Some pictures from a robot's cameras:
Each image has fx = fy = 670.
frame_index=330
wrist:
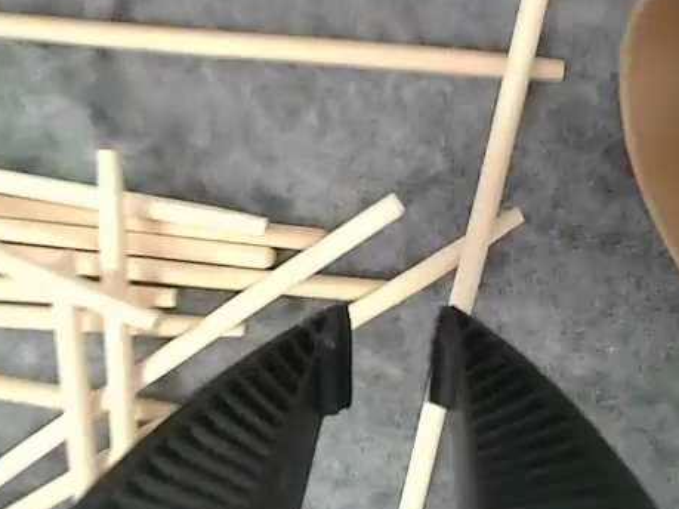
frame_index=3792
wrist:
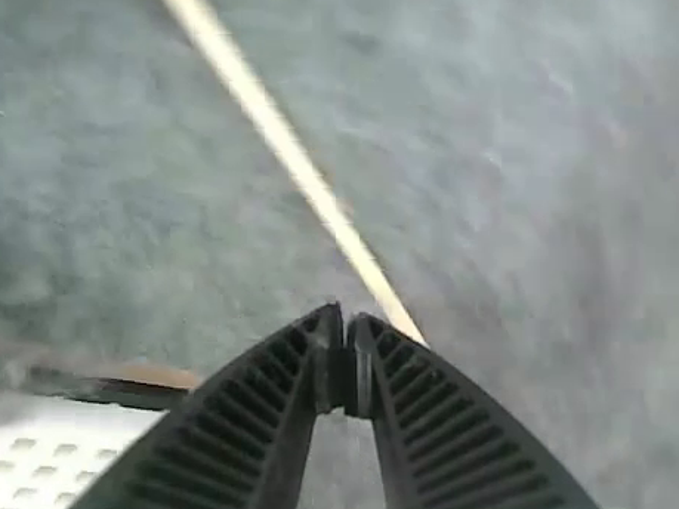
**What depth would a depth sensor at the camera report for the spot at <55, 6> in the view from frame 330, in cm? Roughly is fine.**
Looks like 17cm.

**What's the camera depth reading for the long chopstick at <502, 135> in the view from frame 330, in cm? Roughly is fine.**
Depth: 15cm.

